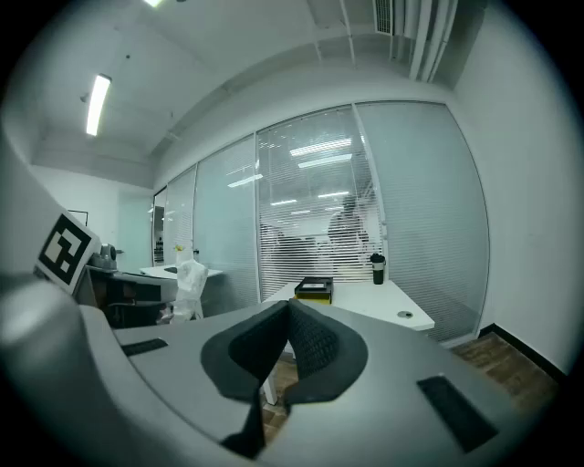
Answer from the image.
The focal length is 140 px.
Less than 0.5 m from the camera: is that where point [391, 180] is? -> nope
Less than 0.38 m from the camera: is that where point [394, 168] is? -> nope
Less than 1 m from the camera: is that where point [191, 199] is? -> nope
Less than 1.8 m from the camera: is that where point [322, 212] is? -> yep
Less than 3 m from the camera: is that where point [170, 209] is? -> yep
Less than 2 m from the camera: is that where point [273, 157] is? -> yep
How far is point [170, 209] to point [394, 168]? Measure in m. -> 3.130
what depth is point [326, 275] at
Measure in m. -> 1.045
